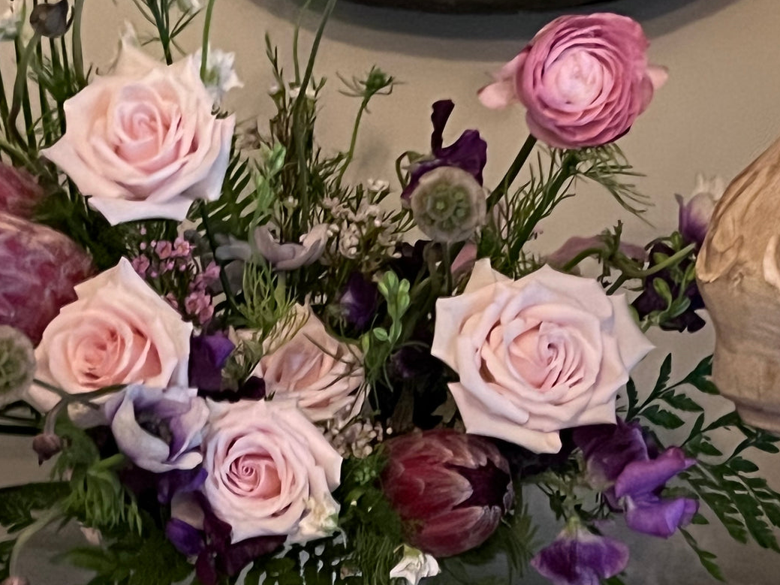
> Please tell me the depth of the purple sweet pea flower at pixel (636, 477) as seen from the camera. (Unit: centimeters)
60.1 cm
